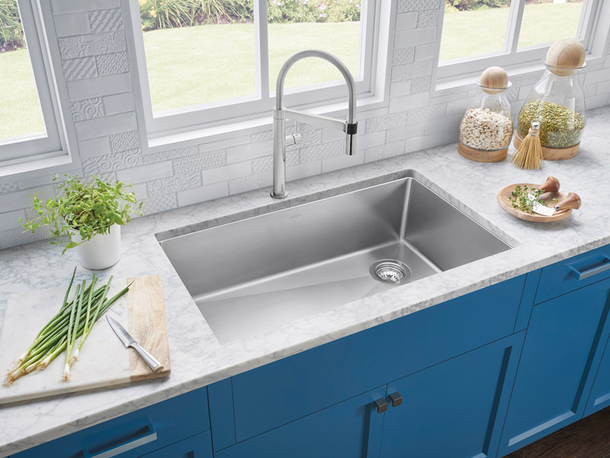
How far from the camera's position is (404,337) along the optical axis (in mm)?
1640

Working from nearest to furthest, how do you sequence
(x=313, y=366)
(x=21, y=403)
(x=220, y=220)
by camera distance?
1. (x=21, y=403)
2. (x=313, y=366)
3. (x=220, y=220)

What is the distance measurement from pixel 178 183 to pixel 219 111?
0.28 metres

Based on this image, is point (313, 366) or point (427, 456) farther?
point (427, 456)

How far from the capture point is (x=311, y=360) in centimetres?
151

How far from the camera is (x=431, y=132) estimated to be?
2383 millimetres

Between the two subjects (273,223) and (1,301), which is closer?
(1,301)

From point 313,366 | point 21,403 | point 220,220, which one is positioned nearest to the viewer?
point 21,403

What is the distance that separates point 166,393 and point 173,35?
112cm

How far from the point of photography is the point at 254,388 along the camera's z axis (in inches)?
57.1

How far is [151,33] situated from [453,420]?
5.08 feet

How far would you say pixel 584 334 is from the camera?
2088mm

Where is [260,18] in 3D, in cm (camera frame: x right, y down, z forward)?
(-14, -67, 191)

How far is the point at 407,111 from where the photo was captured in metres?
2.28

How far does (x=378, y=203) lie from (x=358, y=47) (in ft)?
1.89

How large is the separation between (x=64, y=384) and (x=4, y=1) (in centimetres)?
101

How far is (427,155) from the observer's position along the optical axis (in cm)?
235

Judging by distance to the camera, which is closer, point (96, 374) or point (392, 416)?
point (96, 374)

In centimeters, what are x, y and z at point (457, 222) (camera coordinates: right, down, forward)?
(52, -2, 204)

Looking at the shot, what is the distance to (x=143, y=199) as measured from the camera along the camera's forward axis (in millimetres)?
1930

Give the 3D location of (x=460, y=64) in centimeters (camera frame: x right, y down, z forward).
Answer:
(62, -65, 240)

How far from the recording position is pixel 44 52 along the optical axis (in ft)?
5.43

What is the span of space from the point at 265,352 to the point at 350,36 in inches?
51.0
